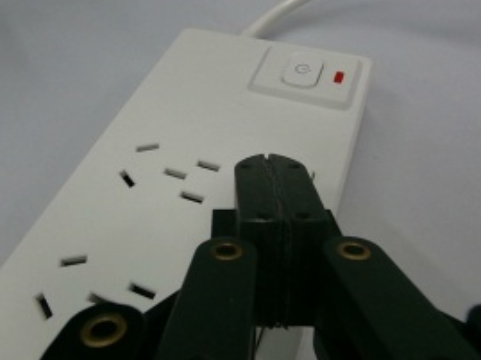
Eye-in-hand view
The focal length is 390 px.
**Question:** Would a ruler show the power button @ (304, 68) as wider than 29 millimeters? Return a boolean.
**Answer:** false

